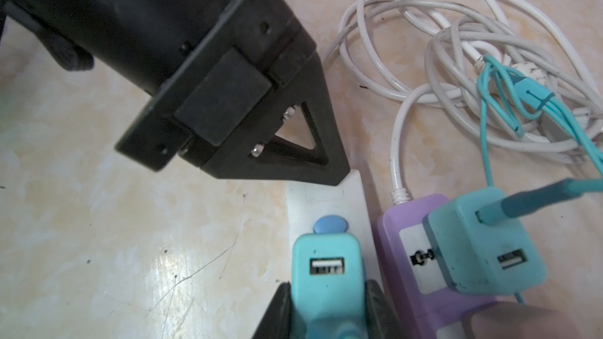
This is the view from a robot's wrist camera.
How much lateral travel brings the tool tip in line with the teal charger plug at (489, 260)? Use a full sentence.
The sideways correction needed to align the end effector with the teal charger plug at (489, 260) is 6.8 cm to the right.
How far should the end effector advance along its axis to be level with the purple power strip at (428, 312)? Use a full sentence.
In the gripper's forward direction, the gap from the tips to the purple power strip at (428, 312) measures 2.0 cm.
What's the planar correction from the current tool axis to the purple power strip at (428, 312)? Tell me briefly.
Go 5.5 cm to the right and 4.4 cm down.
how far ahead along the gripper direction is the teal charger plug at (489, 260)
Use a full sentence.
Projected onto the approach axis, the distance from the fingertips to the teal charger plug at (489, 260) comes to 1.1 cm.
